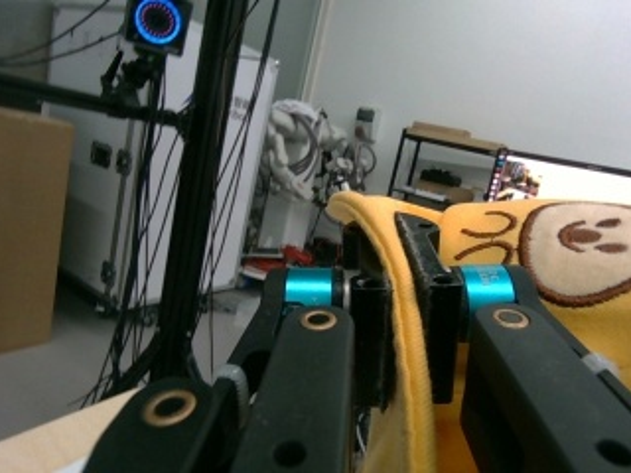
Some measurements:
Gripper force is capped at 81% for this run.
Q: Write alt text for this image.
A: A wrist-camera view of a black robot gripper pinching a yellow cloth in a lab.
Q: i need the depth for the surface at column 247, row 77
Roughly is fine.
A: roughly 2.2 m
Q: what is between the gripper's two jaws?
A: the edge of the yellow cloth
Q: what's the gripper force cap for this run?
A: The gripper force is capped at 81%.
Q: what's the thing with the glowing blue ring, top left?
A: a camera
